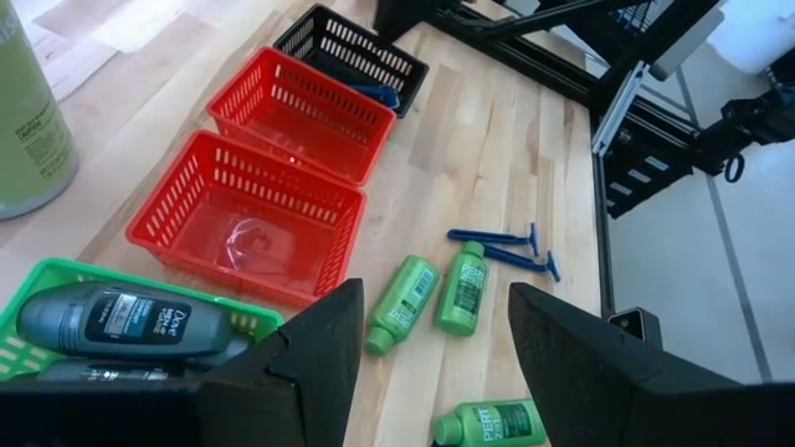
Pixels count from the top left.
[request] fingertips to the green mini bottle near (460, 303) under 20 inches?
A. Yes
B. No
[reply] A
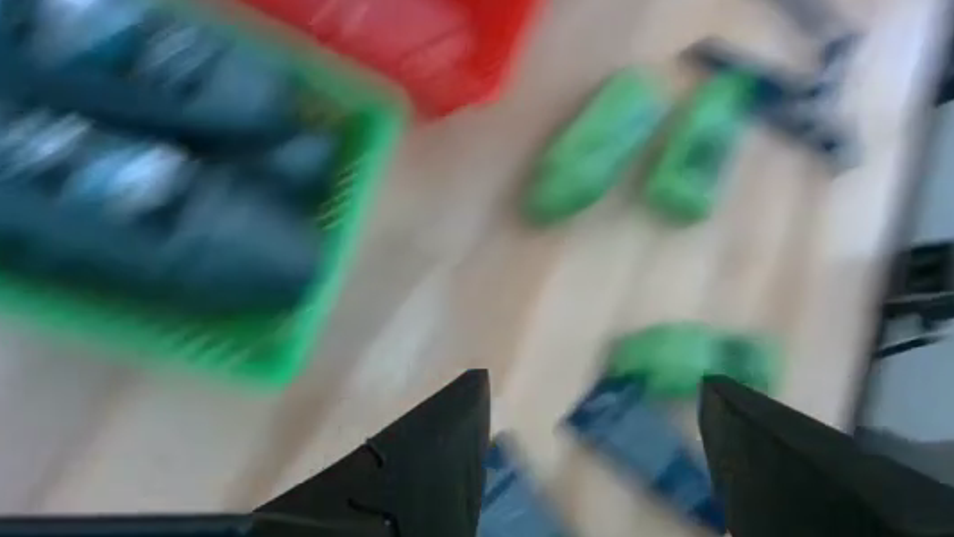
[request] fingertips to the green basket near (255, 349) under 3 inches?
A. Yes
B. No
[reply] B
